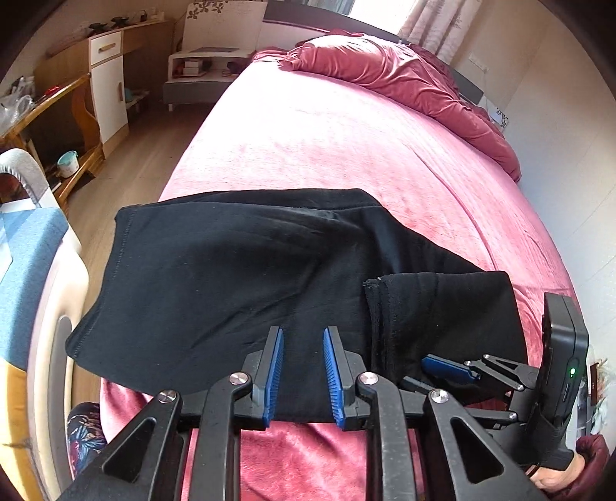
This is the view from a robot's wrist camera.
Operator: Camera-to-point at column 238, row 318 range?
Robot: 19.6 cm
Operator: which one is more distant the point at column 346, row 79 or the point at column 457, row 236
Robot: the point at column 346, row 79
Operator: Judging by depth only, is the point at column 276, row 264 nearer to the viewer than the point at column 389, row 87? (yes/no)
Robot: yes
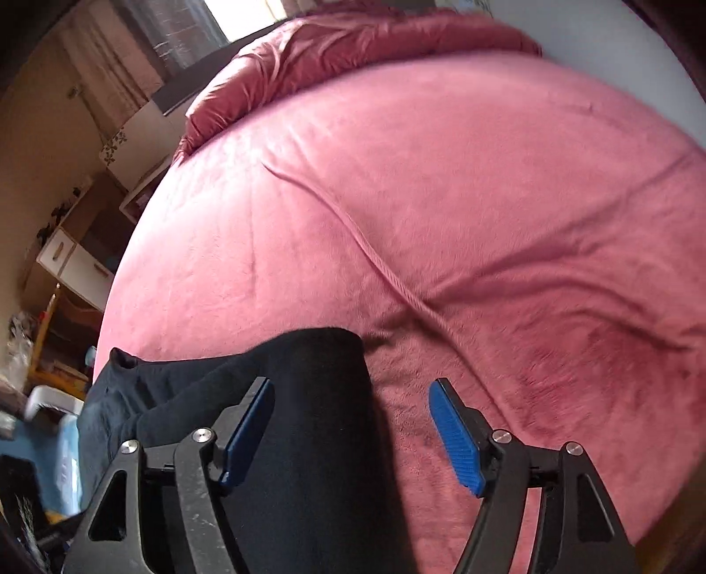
Operator: Camera-to-point at column 384, row 230 range?
Robot: 24.1 cm
Operator: which one is more distant the point at column 196, row 313 or the point at column 186, row 280
Robot: the point at column 186, row 280
Operator: Judging by depth only, is the point at column 392, row 377 nearer to the viewer than the point at column 547, row 454? (yes/no)
Robot: no
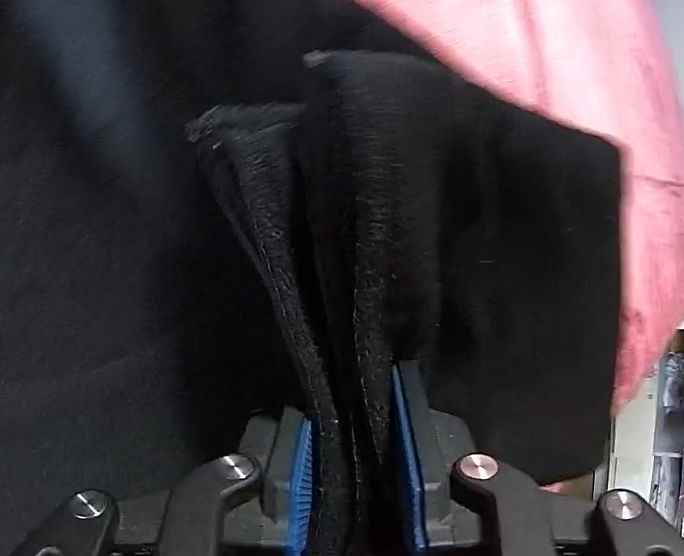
Operator: Camera-to-point at column 573, row 13 range?
Robot: 36.8 cm
Operator: Judging by depth only, is the point at column 131, row 234 nearer to the viewer than the point at column 14, row 390? (yes/no)
Robot: no
